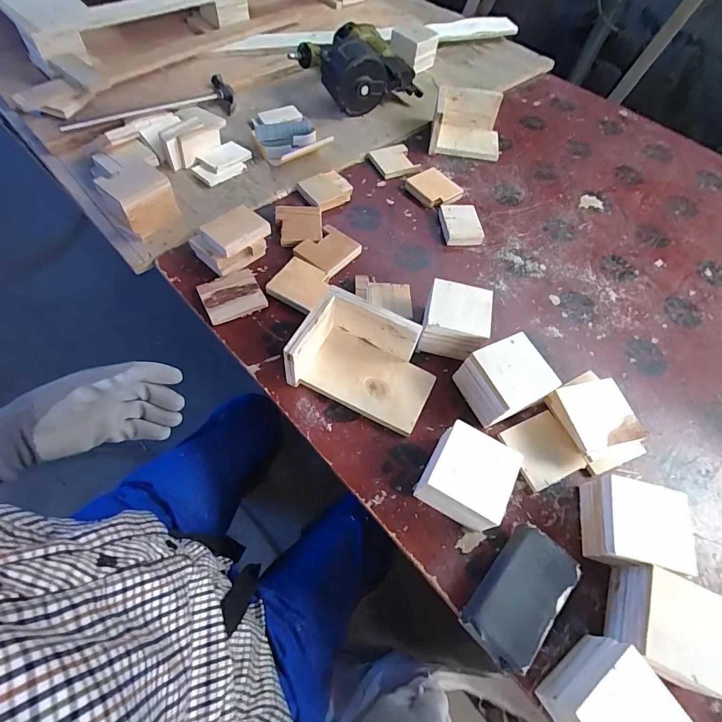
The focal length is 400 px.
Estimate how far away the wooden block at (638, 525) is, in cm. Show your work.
Opposite edges: (580, 527), (693, 527)
Real size ~ 13.8 cm
Size in pixels = 693 - 580 = 113 px
Distance from the camera = focal length * real size / size in pixels = 400 * 13.8 / 113 = 48.8 cm
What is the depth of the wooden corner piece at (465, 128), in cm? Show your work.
Opposite edges: (470, 88), (463, 158)
Real size ~ 15.4 cm
Size in pixels = sqrt((470 - 463)**2 + (158 - 88)**2) = 70 px
Distance from the camera = focal length * real size / size in pixels = 400 * 15.4 / 70 = 88.0 cm
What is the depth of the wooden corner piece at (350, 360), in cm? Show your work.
Opposite edges: (297, 328), (431, 389)
Real size ~ 20.6 cm
Size in pixels = sqrt((431 - 297)**2 + (389 - 328)**2) = 147 px
Distance from the camera = focal length * real size / size in pixels = 400 * 20.6 / 147 = 56.1 cm
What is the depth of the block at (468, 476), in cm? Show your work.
Opposite edges: (431, 455), (509, 499)
Real size ~ 11.2 cm
Size in pixels = sqrt((509 - 431)**2 + (499 - 455)**2) = 90 px
Distance from the camera = focal length * real size / size in pixels = 400 * 11.2 / 90 = 49.8 cm
